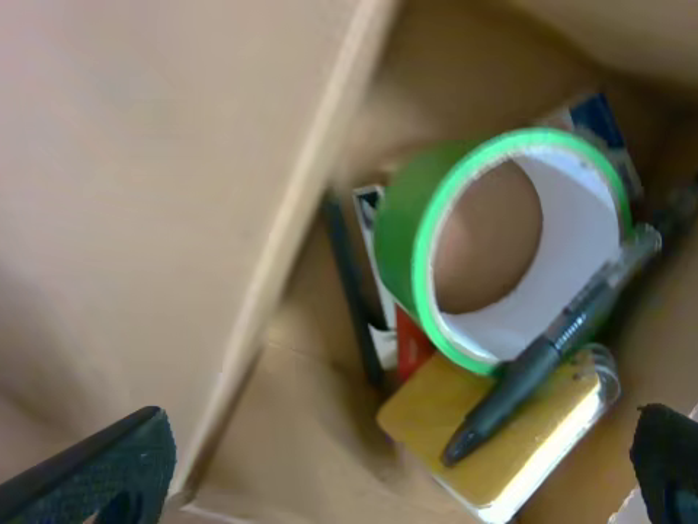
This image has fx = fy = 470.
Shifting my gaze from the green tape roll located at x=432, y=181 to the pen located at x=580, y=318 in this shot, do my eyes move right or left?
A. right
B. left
A
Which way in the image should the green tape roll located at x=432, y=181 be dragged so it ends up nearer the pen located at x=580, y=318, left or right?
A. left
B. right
B
